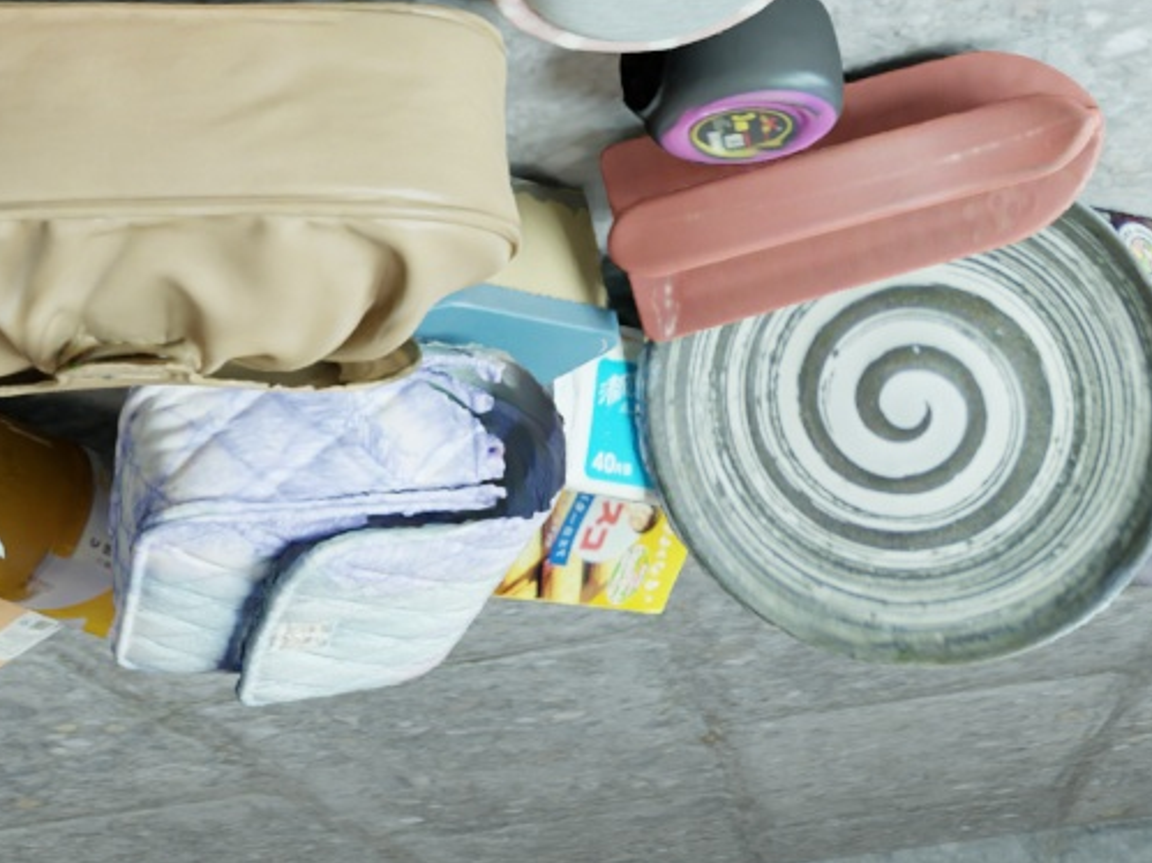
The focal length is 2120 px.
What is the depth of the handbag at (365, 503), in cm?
70.7
